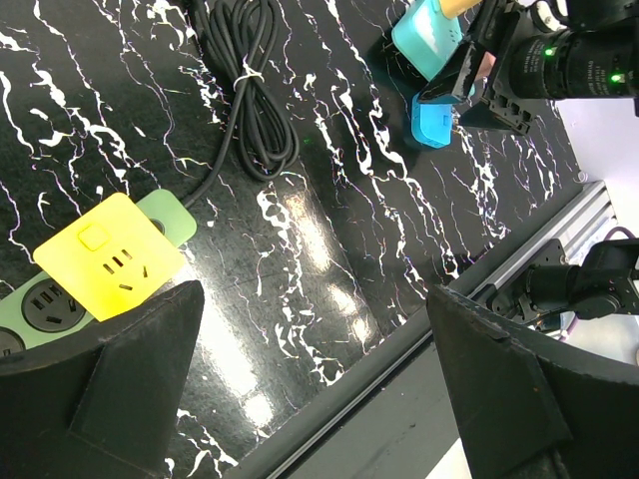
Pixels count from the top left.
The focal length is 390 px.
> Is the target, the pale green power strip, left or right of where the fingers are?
left
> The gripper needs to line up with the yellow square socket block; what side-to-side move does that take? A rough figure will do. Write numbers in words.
left: one hundred twenty millimetres
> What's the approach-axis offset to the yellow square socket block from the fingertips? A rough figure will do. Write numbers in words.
fifty-five millimetres
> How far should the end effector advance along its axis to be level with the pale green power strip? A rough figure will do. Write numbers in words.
one hundred thirty-one millimetres
